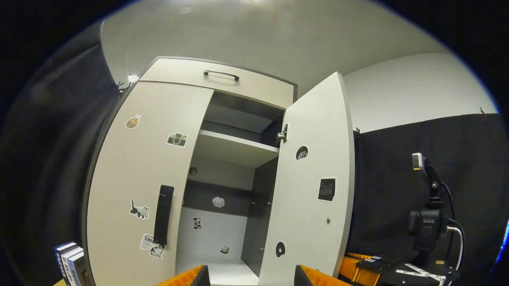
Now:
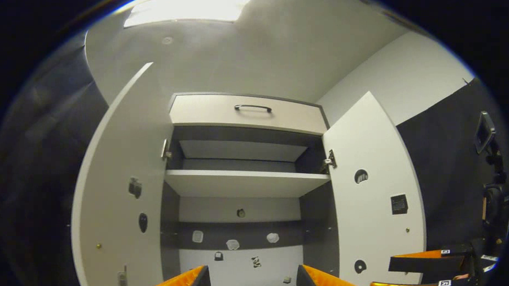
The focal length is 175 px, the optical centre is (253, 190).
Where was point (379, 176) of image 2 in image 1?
[318, 156]
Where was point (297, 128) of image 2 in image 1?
[260, 98]
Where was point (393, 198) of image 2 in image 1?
[323, 181]
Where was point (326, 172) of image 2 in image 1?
[278, 145]
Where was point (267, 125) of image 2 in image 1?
[230, 91]
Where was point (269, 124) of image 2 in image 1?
[232, 90]
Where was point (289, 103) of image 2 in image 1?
[265, 75]
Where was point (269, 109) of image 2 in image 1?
[236, 78]
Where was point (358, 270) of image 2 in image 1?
[278, 253]
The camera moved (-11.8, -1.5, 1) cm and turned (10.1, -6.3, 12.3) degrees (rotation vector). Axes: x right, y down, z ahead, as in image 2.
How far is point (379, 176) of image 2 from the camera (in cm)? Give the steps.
In image 1: (318, 156)
Lens distortion: too large to triangulate
Depth ≈ 28.9 cm
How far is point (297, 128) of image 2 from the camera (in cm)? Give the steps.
In image 1: (260, 98)
Lens distortion: too large to triangulate
Depth ≈ 49.5 cm
